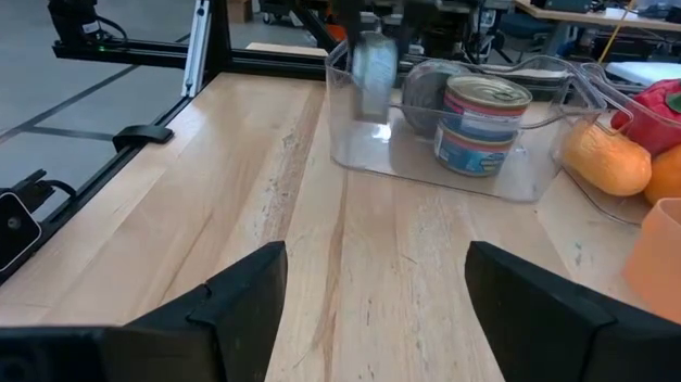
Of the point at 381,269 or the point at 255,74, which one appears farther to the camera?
the point at 255,74

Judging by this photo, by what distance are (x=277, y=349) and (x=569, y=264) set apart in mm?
259

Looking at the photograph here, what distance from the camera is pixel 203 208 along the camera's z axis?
1.119ft

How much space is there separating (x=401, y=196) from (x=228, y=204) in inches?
7.07

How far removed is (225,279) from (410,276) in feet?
0.77

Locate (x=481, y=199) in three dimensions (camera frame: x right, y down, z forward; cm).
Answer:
(15.5, 0.9, 38.6)

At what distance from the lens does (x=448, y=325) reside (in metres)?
0.25

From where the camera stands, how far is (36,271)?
10.52 inches

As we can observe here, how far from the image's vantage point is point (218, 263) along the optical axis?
28.9 cm

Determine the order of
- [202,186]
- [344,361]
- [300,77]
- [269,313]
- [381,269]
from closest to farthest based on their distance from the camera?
[269,313] < [344,361] < [381,269] < [202,186] < [300,77]

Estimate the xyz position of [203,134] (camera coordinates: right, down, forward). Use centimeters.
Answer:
(-18.1, -7.5, 46.7)

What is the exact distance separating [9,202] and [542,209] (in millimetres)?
485

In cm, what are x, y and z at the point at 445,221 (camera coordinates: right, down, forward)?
(10.5, 3.1, 35.1)

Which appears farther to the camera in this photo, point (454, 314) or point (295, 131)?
point (295, 131)

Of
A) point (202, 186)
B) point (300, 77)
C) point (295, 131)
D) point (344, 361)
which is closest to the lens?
point (344, 361)

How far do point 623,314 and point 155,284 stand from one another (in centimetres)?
28.5

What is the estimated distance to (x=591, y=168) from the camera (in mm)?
397

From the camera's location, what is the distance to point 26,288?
25.4 centimetres

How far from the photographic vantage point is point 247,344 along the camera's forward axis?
73 mm

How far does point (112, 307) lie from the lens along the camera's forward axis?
0.25m

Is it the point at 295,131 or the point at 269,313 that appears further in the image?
the point at 295,131

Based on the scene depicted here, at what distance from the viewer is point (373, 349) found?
234 mm

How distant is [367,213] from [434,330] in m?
0.14
